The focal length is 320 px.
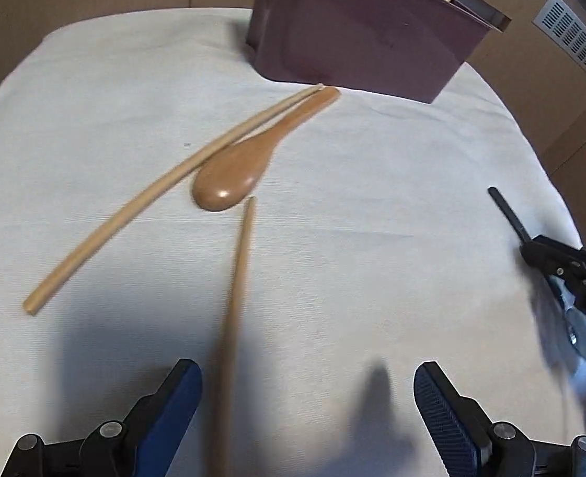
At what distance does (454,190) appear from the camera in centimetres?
21.0

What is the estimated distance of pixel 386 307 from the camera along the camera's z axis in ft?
0.484

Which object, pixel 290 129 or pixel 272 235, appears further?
pixel 290 129

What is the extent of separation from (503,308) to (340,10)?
0.722ft

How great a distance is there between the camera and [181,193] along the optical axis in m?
0.153

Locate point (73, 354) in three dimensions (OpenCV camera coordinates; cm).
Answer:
(-9.0, 4.4, 10.2)

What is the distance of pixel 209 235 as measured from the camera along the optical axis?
0.145 metres

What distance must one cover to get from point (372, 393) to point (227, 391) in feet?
0.203

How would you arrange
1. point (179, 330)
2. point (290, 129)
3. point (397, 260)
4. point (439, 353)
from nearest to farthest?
point (179, 330), point (439, 353), point (397, 260), point (290, 129)

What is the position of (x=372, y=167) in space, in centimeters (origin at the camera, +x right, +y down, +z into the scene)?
(5.0, -4.5, 19.7)

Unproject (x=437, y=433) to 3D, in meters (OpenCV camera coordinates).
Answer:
(0.046, 0.061, 0.082)

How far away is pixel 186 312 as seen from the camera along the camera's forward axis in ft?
0.408

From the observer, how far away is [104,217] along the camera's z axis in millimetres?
136

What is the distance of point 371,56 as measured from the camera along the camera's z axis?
21.5 cm

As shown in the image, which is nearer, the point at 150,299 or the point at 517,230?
the point at 150,299

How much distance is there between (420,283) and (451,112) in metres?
0.213

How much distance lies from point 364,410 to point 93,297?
126 millimetres

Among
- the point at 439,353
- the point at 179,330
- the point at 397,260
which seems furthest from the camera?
the point at 397,260

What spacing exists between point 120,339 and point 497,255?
0.742ft

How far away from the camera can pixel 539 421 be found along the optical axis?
13.1cm

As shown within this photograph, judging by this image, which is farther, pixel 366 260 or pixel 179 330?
pixel 366 260

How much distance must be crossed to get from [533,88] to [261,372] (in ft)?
2.263

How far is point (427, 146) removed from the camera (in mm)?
229
